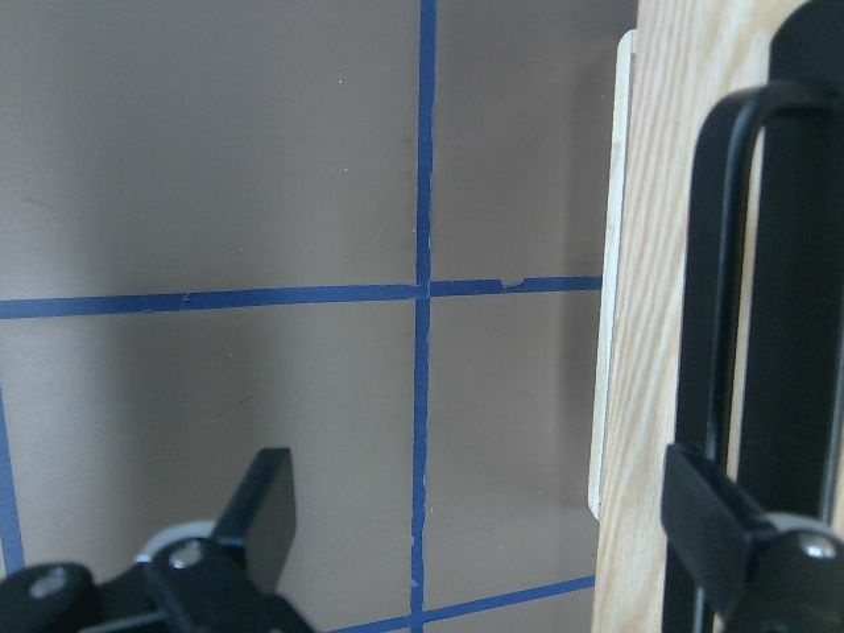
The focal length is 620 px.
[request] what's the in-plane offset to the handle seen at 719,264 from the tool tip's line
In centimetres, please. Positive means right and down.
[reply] (5.3, -5.3)
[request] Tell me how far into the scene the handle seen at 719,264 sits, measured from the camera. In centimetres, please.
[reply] 13.8
